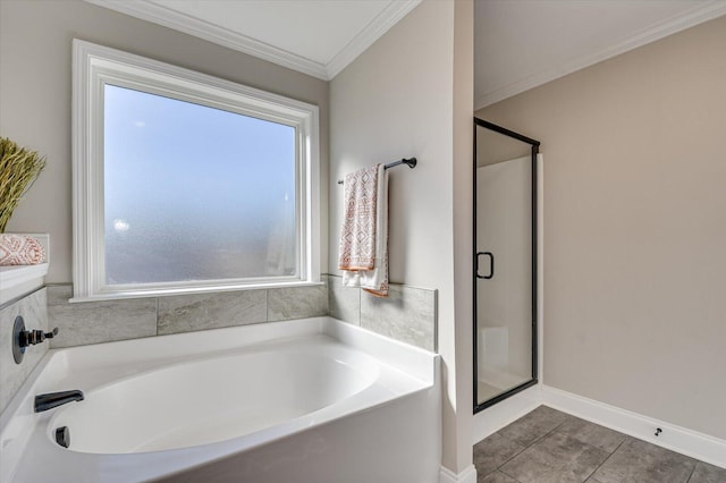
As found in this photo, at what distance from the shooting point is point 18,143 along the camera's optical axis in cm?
157

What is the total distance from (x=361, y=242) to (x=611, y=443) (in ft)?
6.36

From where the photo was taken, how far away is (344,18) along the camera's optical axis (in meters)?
1.92

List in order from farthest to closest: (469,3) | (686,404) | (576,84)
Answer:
1. (576,84)
2. (686,404)
3. (469,3)

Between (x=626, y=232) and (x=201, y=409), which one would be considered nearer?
(x=201, y=409)

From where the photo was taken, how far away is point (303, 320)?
7.73 feet

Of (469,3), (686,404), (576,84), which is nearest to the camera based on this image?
(469,3)

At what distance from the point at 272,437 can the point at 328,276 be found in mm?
1429

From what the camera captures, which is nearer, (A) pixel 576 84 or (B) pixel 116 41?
(B) pixel 116 41

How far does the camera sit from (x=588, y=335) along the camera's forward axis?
2334 mm

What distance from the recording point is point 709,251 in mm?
1838

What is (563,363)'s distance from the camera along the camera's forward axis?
8.05ft

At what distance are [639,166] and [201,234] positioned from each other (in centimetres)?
283

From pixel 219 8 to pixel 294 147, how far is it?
0.94 m

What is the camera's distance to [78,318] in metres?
1.68

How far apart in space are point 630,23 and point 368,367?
2543 mm

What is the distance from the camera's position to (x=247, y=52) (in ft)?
7.11

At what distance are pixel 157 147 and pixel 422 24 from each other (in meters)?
1.67

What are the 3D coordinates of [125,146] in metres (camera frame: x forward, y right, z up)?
(1.91, -1.37, 0.54)

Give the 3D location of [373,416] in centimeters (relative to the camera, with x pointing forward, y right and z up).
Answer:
(134, 4, -71)

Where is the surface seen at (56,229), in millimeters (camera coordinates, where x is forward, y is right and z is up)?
(1631, -1510, 59)

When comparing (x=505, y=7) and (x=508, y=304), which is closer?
(x=505, y=7)

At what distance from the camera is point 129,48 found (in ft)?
5.94
